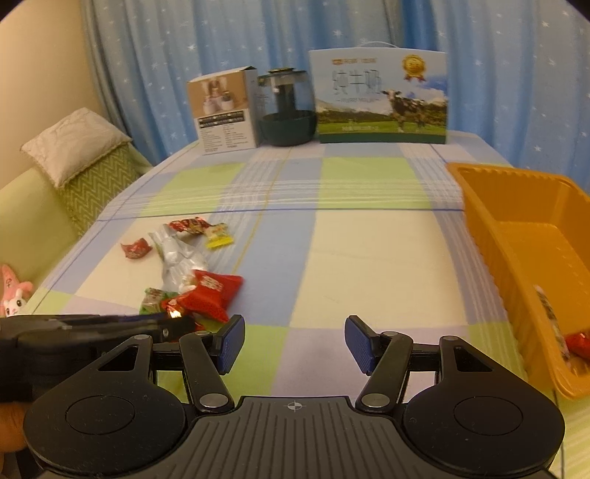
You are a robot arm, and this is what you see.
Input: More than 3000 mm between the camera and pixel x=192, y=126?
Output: No
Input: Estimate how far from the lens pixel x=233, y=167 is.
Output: From where the picture was taken, pixel x=233, y=167 is about 491 mm away.
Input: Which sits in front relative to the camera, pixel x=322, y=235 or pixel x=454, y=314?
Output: In the comparison between pixel x=322, y=235 and pixel x=454, y=314, the closer to the camera is pixel x=454, y=314.
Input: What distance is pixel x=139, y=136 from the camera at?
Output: Pixel x=139, y=136 appears at a camera distance of 1200 mm.
